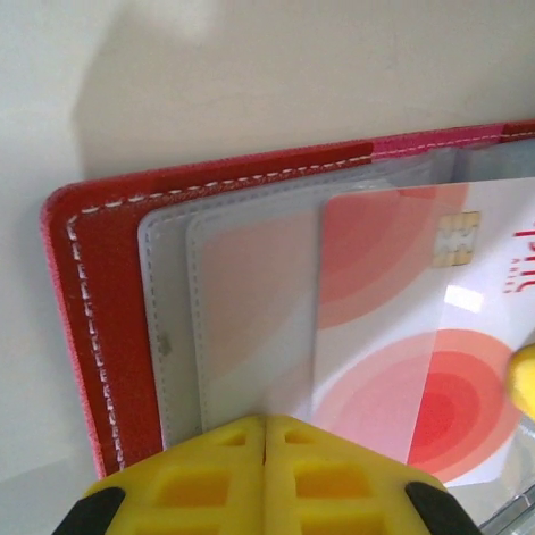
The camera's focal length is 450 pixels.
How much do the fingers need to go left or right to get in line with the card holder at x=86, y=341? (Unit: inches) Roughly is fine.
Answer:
1in to the left
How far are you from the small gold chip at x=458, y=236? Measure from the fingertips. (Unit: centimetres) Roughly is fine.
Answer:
Approx. 6cm
